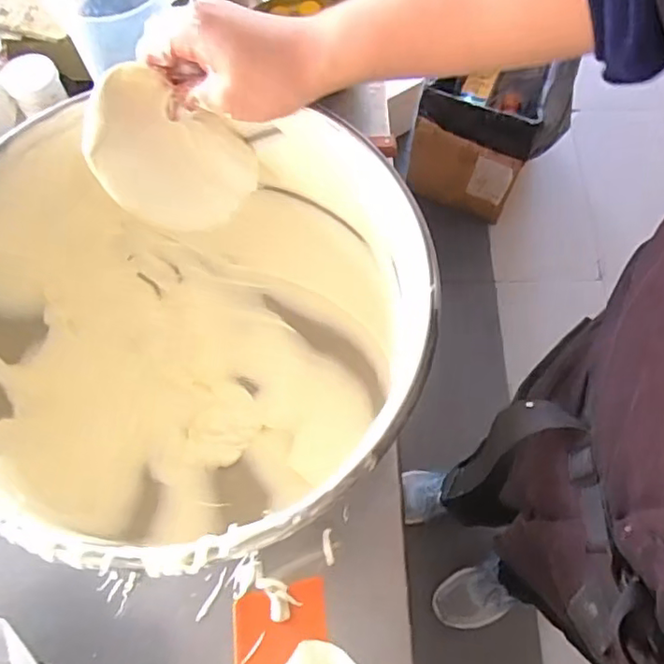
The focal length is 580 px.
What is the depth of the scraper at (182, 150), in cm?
46.9
